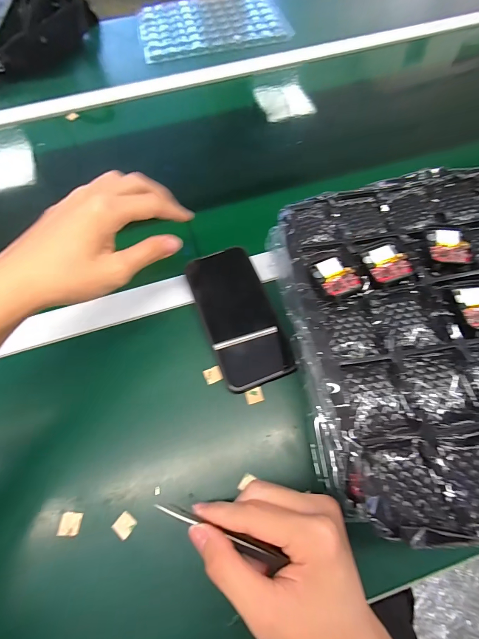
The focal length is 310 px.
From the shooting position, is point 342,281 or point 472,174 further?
point 472,174

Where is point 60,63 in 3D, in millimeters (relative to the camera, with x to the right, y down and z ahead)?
(-372, -530, 635)

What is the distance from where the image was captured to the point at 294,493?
22.1cm

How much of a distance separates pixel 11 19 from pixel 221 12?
41.8 cm

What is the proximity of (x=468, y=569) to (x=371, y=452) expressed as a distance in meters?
0.942

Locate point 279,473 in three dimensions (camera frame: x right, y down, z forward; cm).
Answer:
(3.6, 13.9, 27.7)

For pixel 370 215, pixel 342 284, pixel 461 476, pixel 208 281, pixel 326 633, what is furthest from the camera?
pixel 208 281

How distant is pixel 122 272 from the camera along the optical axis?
0.251m

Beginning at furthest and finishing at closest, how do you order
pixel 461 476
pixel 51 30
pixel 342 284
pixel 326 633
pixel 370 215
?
pixel 51 30
pixel 370 215
pixel 342 284
pixel 461 476
pixel 326 633

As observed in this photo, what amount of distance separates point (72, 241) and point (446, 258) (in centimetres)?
30.2

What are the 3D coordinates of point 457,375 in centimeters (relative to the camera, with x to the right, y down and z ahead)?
(16.2, 4.2, 22.8)

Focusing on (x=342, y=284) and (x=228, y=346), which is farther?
(x=228, y=346)

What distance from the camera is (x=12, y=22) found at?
53.4cm

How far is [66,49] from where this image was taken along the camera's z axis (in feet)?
2.077

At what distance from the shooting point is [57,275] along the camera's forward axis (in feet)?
0.732

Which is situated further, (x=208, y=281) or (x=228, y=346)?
(x=208, y=281)

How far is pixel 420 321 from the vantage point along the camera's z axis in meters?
0.248

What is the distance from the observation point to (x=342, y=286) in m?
0.256

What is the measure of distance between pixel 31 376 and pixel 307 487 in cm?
29.0

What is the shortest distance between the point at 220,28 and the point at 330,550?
0.889 m

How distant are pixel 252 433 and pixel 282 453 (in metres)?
0.034

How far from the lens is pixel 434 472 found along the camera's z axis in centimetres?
19.9

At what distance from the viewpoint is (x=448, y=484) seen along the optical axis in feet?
0.641
